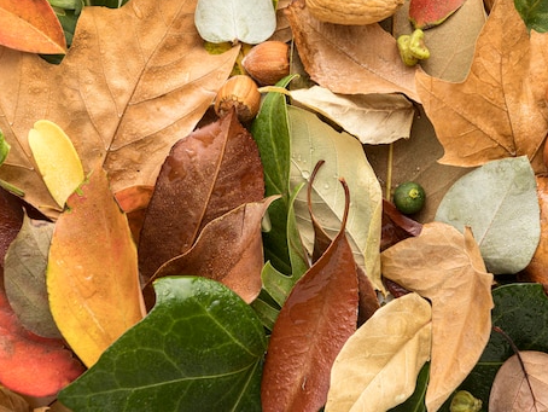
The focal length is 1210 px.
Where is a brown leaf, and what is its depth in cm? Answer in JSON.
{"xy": [199, 189], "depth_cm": 42.7}
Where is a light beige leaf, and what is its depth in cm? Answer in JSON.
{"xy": [332, 191], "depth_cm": 43.3}
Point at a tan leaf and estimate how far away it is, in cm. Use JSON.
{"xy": [349, 56], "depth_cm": 44.0}
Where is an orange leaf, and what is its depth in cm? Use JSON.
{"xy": [93, 271], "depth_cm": 40.5}
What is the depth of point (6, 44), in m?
0.437
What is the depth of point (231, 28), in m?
0.448
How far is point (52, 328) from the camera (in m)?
0.411
